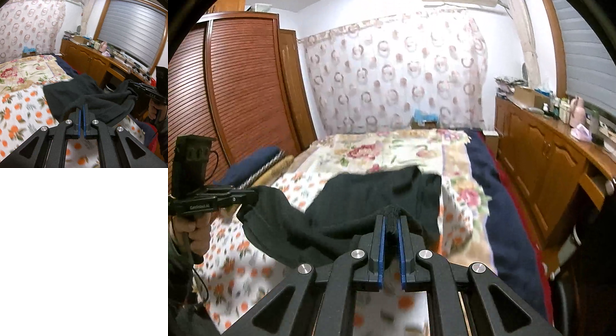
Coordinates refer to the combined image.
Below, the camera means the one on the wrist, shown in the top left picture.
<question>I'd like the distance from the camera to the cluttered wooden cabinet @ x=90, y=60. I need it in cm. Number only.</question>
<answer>143.1</answer>
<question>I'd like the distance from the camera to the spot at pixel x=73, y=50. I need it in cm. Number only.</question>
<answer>168.2</answer>
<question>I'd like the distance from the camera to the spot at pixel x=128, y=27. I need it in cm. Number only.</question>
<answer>111.2</answer>
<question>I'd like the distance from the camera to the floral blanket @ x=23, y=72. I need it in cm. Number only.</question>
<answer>70.6</answer>
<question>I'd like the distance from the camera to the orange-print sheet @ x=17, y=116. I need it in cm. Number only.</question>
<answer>16.6</answer>
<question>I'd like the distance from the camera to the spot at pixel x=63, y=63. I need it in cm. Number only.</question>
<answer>112.8</answer>
